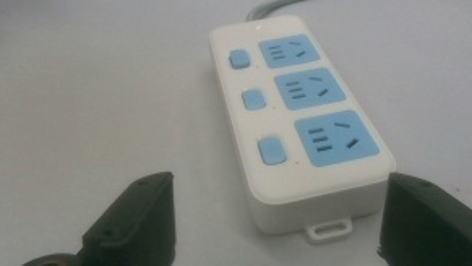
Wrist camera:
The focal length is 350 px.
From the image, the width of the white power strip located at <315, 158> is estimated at 6.9 cm.
